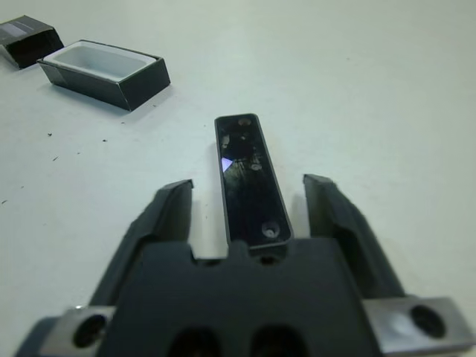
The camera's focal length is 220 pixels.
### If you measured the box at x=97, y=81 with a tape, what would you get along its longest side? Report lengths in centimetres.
It measures roughly 11.0cm.

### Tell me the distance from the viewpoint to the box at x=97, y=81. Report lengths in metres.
About 0.164m from the camera.

